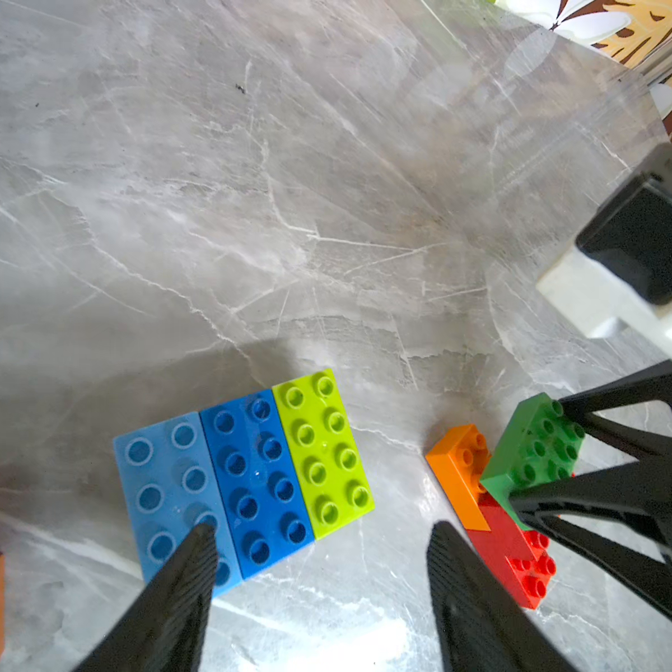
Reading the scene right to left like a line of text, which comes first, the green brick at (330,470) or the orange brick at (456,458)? the orange brick
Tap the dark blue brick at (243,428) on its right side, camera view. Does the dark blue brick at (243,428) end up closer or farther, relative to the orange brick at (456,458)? farther
